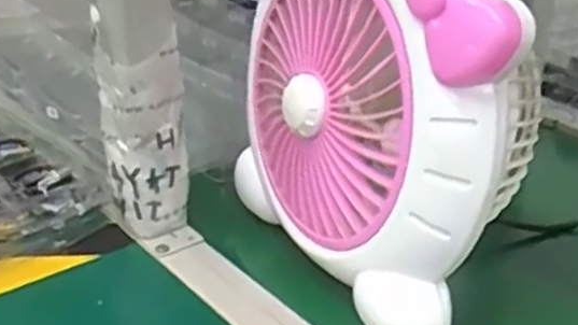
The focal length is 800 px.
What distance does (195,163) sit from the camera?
2.195ft

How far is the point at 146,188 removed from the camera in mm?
574

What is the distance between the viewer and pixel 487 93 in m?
0.41

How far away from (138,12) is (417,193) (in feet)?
0.89

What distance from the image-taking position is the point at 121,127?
55.2 cm

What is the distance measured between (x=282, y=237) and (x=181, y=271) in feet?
0.33

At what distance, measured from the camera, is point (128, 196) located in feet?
1.90

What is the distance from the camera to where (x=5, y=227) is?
1.881ft

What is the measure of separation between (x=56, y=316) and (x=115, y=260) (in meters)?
0.06

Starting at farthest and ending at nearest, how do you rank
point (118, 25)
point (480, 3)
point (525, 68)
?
point (118, 25), point (525, 68), point (480, 3)

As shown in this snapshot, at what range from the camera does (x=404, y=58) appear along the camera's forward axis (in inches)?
17.56

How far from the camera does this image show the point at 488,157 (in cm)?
42.1

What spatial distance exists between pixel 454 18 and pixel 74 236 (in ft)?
1.08

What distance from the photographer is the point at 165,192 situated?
0.58 metres

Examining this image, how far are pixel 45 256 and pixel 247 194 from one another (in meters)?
0.15

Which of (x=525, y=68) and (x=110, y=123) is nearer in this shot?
(x=525, y=68)

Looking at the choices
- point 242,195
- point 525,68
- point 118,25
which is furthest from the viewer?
point 242,195

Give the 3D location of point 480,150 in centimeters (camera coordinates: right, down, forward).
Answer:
(10.0, -0.6, 42.1)

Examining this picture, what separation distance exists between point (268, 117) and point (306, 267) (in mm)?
116

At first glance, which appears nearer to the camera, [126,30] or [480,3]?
[480,3]

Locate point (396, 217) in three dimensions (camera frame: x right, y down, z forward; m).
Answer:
(0.062, 0.032, 0.462)

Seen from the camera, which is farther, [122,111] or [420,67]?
[122,111]

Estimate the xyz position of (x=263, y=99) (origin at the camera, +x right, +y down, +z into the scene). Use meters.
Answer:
(-0.019, -0.045, 0.582)
